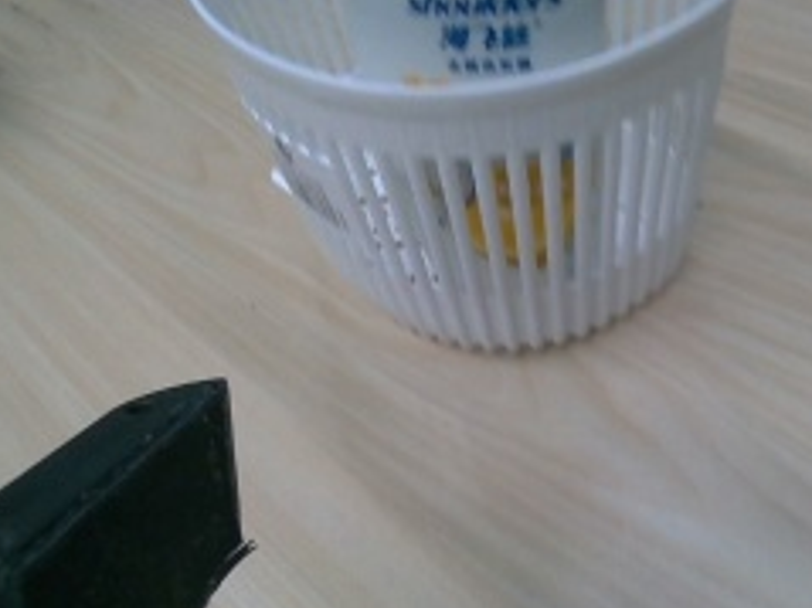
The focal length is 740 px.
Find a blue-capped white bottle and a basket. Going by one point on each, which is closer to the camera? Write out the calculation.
Blue-capped white bottle: pixel (473, 11), depth ≈ 15.6 cm
Basket: pixel (494, 191), depth ≈ 17.9 cm
Comparison: 15.6 < 17.9
Closer: blue-capped white bottle
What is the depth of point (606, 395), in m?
0.225
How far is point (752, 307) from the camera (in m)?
0.240
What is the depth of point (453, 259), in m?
0.202
